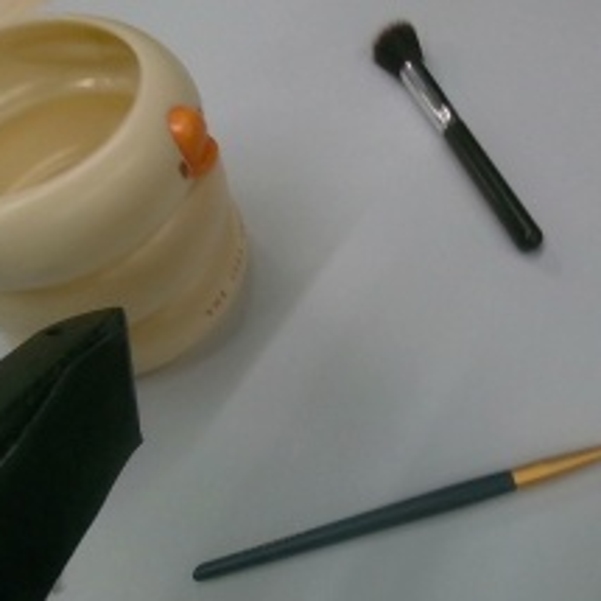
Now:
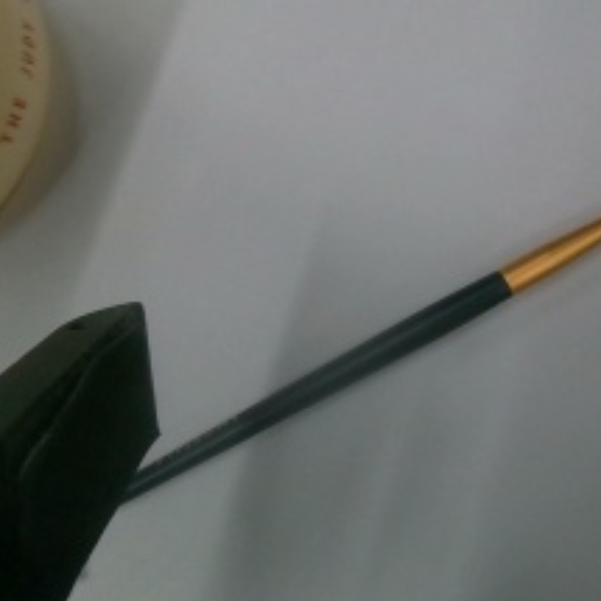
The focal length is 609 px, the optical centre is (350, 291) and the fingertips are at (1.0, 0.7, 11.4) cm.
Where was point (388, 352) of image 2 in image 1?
[412, 512]
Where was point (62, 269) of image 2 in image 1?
[212, 401]
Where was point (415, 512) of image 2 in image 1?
out of view
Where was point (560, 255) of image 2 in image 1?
[555, 467]
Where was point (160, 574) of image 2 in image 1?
out of view
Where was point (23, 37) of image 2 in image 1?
[236, 257]
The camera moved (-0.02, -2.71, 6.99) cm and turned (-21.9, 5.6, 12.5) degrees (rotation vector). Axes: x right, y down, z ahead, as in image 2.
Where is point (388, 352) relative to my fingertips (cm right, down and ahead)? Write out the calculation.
Same point in image 1: (412, 512)
Lens distortion: small
Corrected for the turn = (412, 512) rotated by (21.9, -5.6, -12.5) degrees = (369, 260)
Disparity in y = 260 − 352 = -92 px
Pixels from centre = 260 − 291 = -31 px
Depth = (focal length × move down − pixels from centre × move ahead) / disparity = (609 × (-2.71) − (-31) × 6.99) / (-92) = (-1650.39 − (-216.69)) / (-92) = -1433.7 / (-92) = 15.6 cm
Right of the camera = (x − centre x) × depth / focal length = (388 − 350) × 15.6 / 609 = 1.0 cm
Down from the camera = (y − centre y) × depth / focal length = (352 − 291) × 15.6 / 609 = 1.6 cm
Offset = (right, down, depth) − fingertips = (1.0, 1.6, 15.6) − (1.0, 0.7, 11.4) = (0.0, 0.9, 4.2) cm
Between the fingers? no
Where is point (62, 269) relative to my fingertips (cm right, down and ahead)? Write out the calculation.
Same point in image 1: (212, 401)
Lens distortion: small
Corrected for the turn = (212, 401) rotated by (21.9, -5.6, -12.5) degrees = (151, 202)
Disparity in x = 151 − 62 = 89 px
Pixels from centre = 151 − 350 = -199 px
Depth = (focal length × move right − pixels from centre × move ahead) / disparity = (609 × (-0.02) − (-199) × 6.99) / 89 = (-12.18 − (-1391.01)) / 89 = 1378.83 / 89 = 15.5 cm
Right of the camera = (x − centre x) × depth / focal length = (62 − 350) × 15.5 / 609 = -7.3 cm
Down from the camera = (y − centre y) × depth / focal length = (269 − 291) × 15.5 / 609 = -0.6 cm
Offset = (right, down, depth) − fingertips = (-7.3, -0.6, 15.5) − (1.0, 0.7, 11.4) = (-8.3, -1.3, 4.1) cm
Between the fingers? no
